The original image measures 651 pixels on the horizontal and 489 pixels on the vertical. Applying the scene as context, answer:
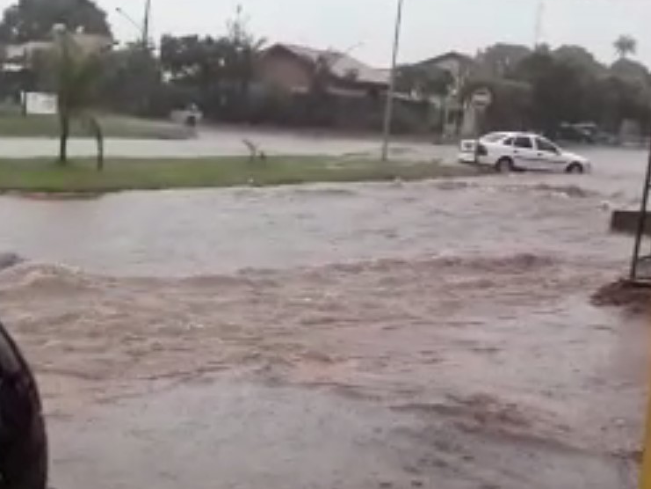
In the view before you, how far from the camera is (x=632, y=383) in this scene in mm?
12432

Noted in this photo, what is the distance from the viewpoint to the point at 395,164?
161 ft

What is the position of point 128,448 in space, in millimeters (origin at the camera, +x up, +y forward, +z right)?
(-1257, 9328, -1214)

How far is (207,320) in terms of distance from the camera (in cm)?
1499

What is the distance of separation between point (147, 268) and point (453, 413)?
8.81 meters

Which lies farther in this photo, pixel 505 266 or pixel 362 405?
pixel 505 266

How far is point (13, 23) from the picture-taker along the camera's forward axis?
65989 millimetres

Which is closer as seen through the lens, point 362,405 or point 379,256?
point 362,405

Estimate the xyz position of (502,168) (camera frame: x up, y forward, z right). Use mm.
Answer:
(2550, 52296, 5947)

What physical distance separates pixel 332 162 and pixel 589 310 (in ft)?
102

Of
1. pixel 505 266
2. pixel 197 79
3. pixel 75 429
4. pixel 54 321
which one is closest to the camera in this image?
pixel 75 429

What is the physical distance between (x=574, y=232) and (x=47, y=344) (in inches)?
678

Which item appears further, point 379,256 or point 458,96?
point 458,96

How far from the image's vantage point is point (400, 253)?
22.9 metres

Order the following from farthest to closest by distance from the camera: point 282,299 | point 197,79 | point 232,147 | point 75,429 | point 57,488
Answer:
1. point 197,79
2. point 232,147
3. point 282,299
4. point 75,429
5. point 57,488

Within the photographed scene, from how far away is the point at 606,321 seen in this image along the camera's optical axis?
16213 millimetres

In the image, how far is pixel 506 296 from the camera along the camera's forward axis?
60.1 feet

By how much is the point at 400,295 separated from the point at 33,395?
43.9 feet

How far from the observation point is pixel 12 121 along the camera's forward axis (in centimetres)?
5693

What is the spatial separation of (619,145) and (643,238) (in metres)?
46.4

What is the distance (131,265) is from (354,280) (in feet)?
9.27

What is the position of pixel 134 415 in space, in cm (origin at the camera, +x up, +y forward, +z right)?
(-116, 1030, -130)

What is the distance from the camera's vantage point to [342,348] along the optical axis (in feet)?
44.8
